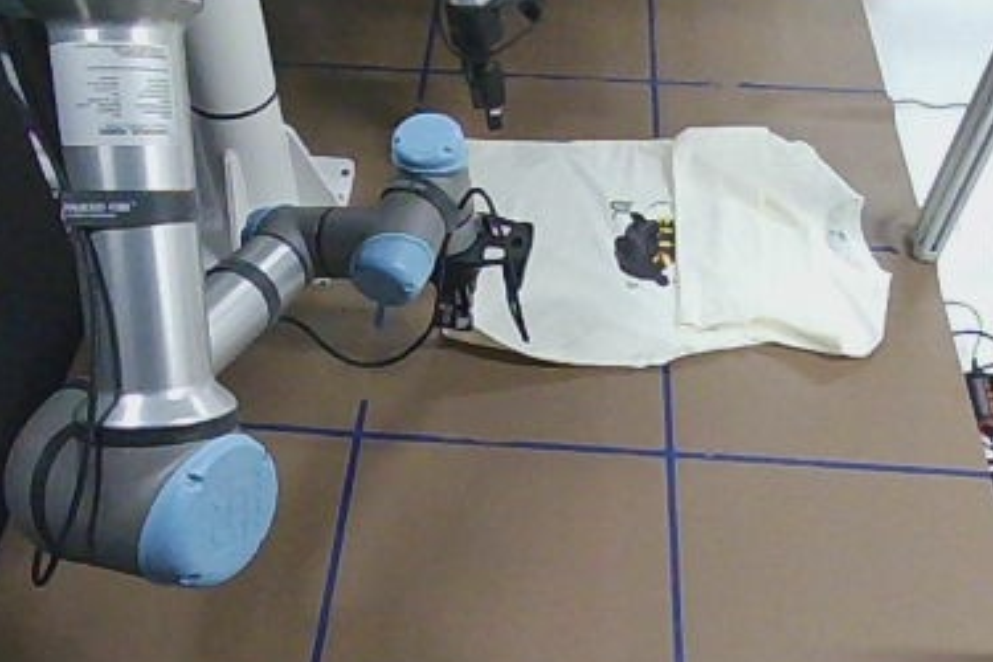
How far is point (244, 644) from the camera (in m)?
1.08
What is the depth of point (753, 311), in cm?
134.7
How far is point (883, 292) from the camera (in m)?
1.39
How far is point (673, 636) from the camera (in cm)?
109.2
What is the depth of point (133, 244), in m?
0.65
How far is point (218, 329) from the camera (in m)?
0.91
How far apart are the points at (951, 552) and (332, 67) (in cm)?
127.3
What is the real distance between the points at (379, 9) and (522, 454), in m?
1.05
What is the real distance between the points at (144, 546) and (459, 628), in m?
0.48
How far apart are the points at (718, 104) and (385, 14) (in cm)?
63.9
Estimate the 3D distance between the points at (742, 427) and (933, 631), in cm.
33.5
